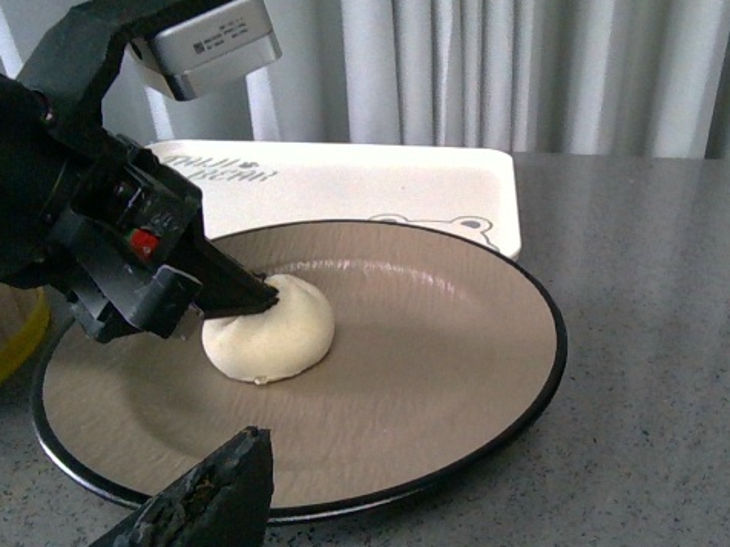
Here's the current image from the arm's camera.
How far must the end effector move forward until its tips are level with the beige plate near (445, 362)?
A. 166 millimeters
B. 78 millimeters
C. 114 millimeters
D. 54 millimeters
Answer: A
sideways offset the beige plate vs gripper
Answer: Left: 14 millimeters
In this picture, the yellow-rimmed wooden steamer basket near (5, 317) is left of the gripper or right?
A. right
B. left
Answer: B
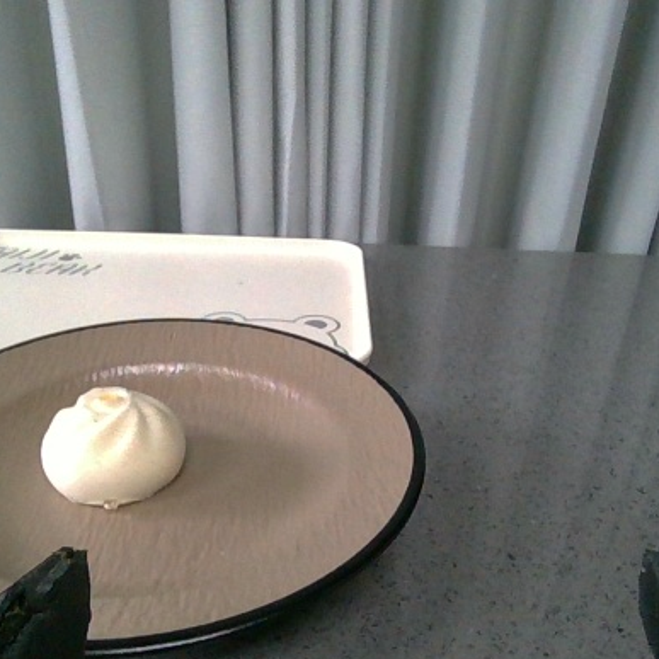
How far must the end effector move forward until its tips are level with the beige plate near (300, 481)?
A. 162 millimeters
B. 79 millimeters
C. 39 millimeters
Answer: A
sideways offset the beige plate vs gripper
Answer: Left: 6 millimeters
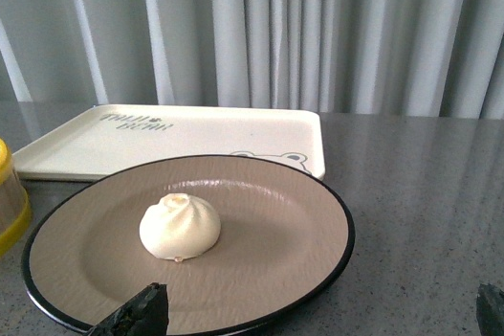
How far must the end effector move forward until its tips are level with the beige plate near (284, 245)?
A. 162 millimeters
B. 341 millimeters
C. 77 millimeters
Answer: A
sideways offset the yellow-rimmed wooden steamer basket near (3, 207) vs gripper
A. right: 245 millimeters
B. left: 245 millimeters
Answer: B
